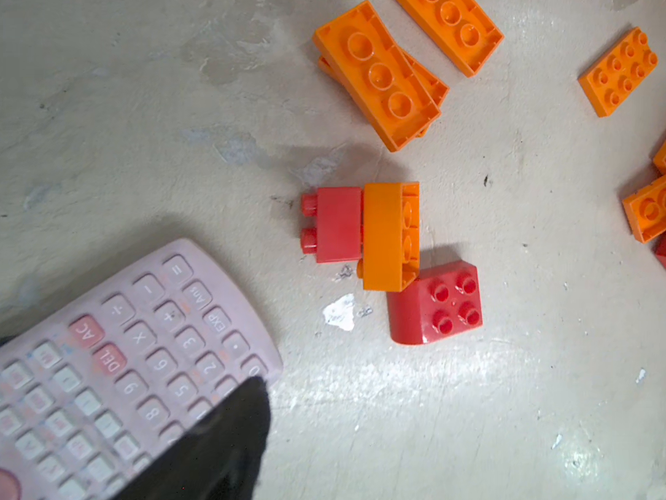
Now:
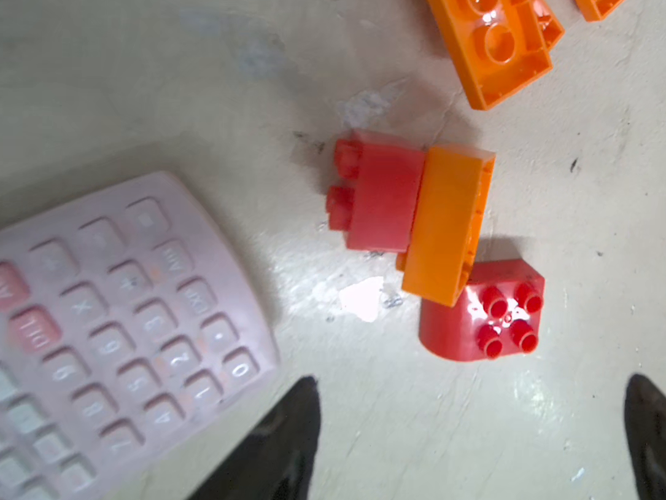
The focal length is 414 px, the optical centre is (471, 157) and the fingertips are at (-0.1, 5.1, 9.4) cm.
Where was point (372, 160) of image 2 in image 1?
[324, 199]
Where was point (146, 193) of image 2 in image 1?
[174, 252]
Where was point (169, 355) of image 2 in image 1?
[201, 365]
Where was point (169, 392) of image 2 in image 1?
[204, 396]
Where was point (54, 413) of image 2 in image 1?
[126, 421]
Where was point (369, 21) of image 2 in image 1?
[311, 111]
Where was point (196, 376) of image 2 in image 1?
[222, 381]
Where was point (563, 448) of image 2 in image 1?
[536, 418]
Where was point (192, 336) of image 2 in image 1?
[216, 350]
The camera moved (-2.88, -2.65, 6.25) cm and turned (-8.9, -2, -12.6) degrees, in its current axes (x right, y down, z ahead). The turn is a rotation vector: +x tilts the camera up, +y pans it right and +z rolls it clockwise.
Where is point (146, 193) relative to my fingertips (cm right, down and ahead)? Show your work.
In image 1: (174, 252)
Lens distortion: small, but non-square pixels can throw off triangulation
Depth by eye ≈ 11.6 cm
Right of the camera = (x − centre x) × depth / focal length = (146 − 471) × 11.6 / 414 = -9.1 cm
Down from the camera = (y − centre y) × depth / focal length = (193 − 157) × 11.6 / 414 = 1.0 cm
Offset = (right, down, depth) − fingertips = (-9.1, 1.0, 11.6) − (-0.1, 5.1, 9.4) = (-9.0, -4.1, 2.2) cm
If I closed now, would that point be between the fingertips? no
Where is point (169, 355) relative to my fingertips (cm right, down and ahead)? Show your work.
In image 1: (201, 365)
Lens distortion: small
Corrected for the turn = (201, 365) rotated by (8.9, 2, 12.6) degrees = (205, 230)
Parallax in y = 230 − 355 = -125 px
Pixels from centre = 230 − 157 = 73 px
Depth = (focal length × move down − pixels from centre × move ahead) / parallax = (414 × (-2.65) − 73 × 6.25) / (-125) = (-1097.1 − 456.25) / (-125) = -1553.35 / (-125) = 12.4 cm
Right of the camera ≈ -9.0 cm
Down from the camera ≈ 5.6 cm
Offset = (right, down, depth) − fingertips = (-9.0, 5.6, 12.4) − (-0.1, 5.1, 9.4) = (-8.9, 0.5, 3.0) cm
If I closed now, would that point be between the fingertips? no
